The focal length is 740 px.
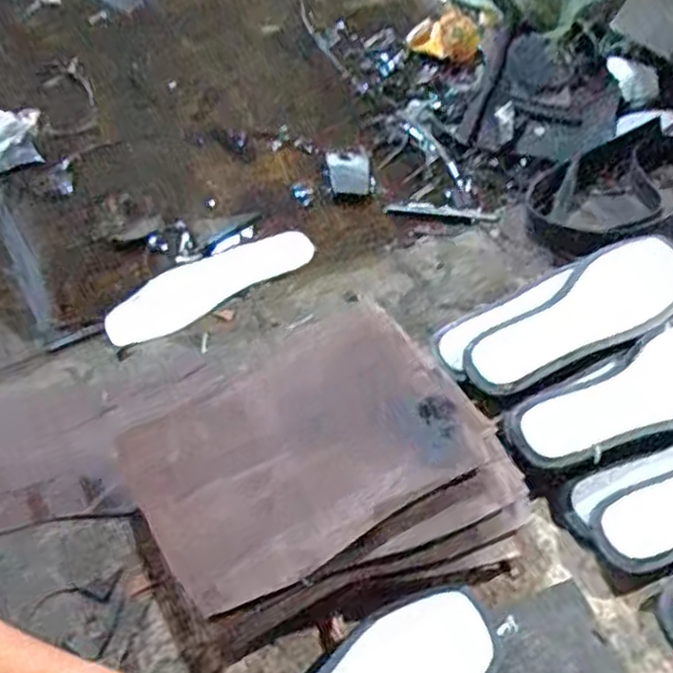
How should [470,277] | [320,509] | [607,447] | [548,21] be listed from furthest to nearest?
[548,21], [470,277], [607,447], [320,509]

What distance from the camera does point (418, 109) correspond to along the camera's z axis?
983 millimetres

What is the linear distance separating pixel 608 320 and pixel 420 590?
29.5cm

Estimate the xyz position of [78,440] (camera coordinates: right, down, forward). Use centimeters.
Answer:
(-23.4, 9.5, 66.4)

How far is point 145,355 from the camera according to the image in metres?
0.752

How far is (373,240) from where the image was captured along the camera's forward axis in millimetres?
865

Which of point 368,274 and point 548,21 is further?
point 548,21

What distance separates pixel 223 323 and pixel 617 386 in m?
0.394

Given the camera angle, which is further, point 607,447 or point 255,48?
point 255,48

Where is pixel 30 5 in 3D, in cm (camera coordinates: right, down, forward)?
(-49.1, -53.1, 118.1)

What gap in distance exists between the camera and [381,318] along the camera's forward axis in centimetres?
65.7

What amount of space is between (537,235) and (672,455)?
293mm

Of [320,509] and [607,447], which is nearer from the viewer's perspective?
[320,509]

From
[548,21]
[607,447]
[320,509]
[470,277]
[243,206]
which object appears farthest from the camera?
[548,21]

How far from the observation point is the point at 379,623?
0.542 meters

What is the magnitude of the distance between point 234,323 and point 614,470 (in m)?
0.397

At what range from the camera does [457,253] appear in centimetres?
82.0

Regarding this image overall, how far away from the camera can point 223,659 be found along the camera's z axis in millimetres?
561

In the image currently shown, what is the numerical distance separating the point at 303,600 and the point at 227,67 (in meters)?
0.813

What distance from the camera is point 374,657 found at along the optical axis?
0.528 meters

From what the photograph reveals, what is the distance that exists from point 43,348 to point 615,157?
2.208 feet

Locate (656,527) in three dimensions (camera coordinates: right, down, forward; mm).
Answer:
(250, 149, 584)

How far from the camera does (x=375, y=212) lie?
888mm
